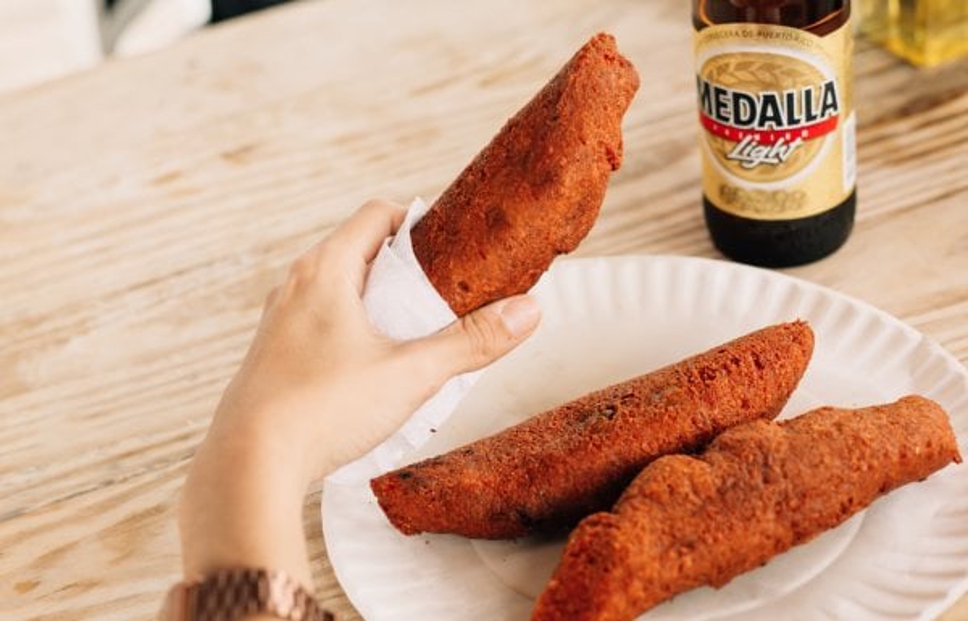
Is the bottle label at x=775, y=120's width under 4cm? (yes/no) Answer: No.
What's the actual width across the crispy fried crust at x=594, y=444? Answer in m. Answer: It's about 0.039m across.
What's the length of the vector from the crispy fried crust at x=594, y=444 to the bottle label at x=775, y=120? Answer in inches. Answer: That's roughly 6.8in.
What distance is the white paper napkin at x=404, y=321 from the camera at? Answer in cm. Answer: Somewhere near 73.1cm.
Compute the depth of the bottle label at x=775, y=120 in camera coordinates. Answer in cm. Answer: Its depth is about 82.7cm.
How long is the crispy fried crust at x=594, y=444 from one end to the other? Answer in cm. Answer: Looks like 16.7cm.
